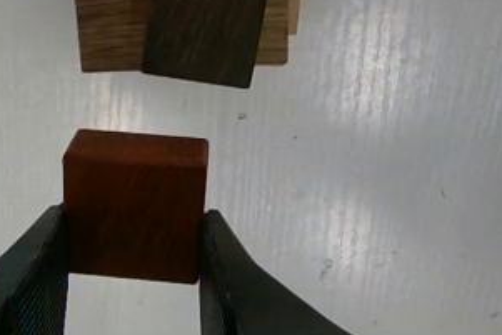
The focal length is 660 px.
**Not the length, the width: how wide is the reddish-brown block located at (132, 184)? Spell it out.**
Three centimetres

